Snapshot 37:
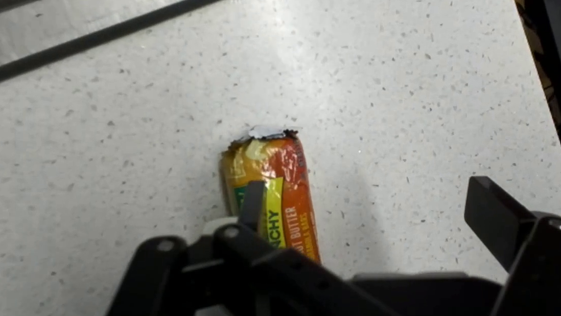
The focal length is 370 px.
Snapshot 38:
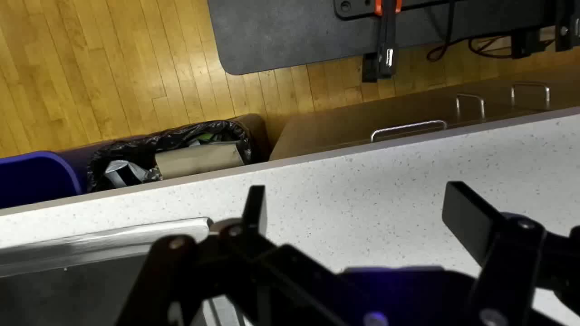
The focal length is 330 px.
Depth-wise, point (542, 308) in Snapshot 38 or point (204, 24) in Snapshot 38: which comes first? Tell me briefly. Closer: point (542, 308) in Snapshot 38
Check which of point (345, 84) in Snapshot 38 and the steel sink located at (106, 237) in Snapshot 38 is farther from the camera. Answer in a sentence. Point (345, 84) in Snapshot 38 is the more distant one.
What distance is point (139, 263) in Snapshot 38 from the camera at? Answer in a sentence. It's about 15.6 inches away.
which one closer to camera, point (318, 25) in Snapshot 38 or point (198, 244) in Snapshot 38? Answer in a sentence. Point (198, 244) in Snapshot 38 sits closer.
